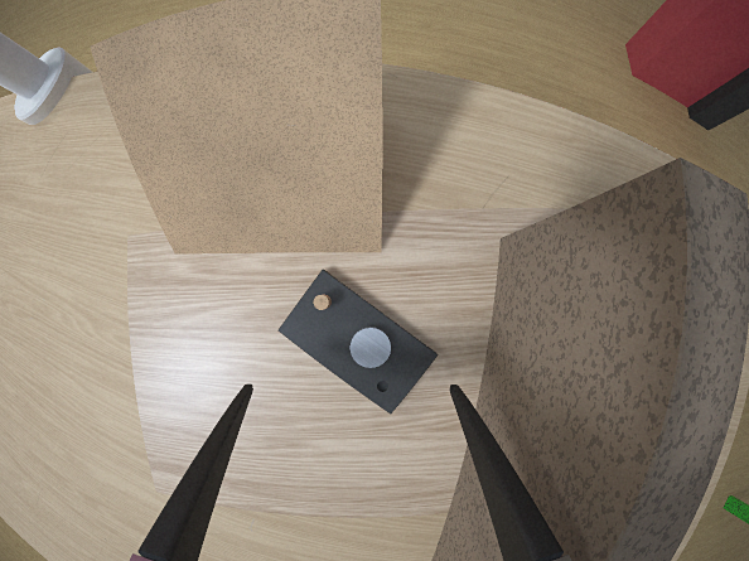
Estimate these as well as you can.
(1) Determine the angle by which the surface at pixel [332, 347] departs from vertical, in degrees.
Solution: 90°.
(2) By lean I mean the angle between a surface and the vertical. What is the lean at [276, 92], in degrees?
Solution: 39°.
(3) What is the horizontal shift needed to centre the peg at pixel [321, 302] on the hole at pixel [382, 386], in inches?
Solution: 2 inches.
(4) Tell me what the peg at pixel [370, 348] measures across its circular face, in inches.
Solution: 1 inch.
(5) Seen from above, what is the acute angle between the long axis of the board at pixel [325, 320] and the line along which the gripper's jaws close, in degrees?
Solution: 37°.
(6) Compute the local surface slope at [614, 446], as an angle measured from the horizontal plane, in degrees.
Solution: 90°.
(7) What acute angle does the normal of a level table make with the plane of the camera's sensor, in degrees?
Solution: 88°.
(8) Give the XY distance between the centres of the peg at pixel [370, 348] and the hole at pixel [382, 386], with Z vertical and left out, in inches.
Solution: 1 inch.
